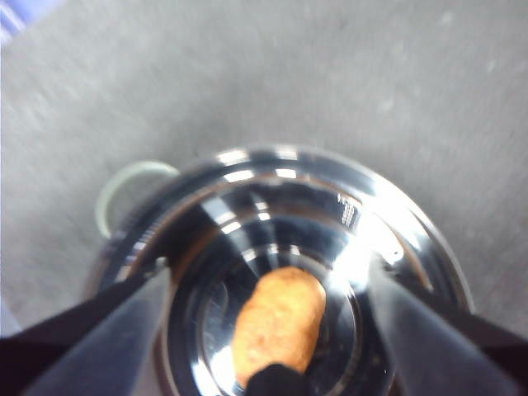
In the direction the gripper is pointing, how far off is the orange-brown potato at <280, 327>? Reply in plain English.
Along the tool axis, the orange-brown potato at <280, 327> sits beyond the tool tip by 9.5 cm.
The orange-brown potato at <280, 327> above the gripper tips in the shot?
No.
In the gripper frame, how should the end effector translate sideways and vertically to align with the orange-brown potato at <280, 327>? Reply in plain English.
To center the orange-brown potato at <280, 327> on the tool axis, the gripper moves 0.7 cm right and 10.7 cm down.
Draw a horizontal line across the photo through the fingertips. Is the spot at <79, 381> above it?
No.
